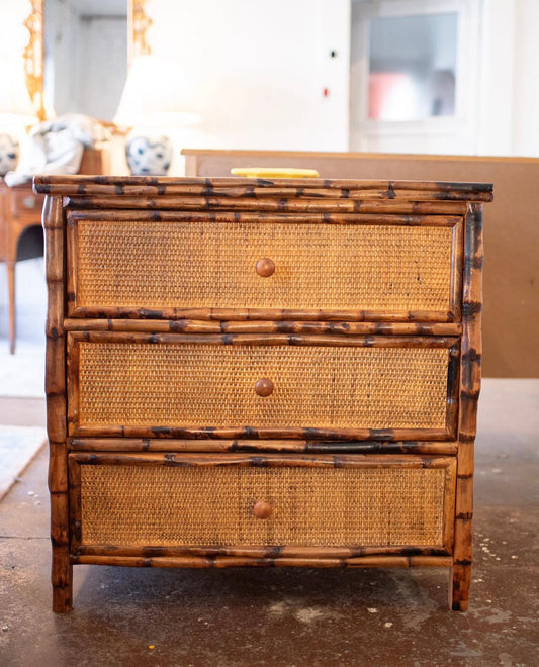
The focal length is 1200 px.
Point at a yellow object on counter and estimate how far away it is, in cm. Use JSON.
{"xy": [274, 172], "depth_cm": 246.1}
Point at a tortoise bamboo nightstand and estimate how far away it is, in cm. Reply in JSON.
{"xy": [261, 371], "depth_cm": 222.7}
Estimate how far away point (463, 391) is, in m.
2.216
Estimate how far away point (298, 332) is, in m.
2.216
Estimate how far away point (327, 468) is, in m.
2.242
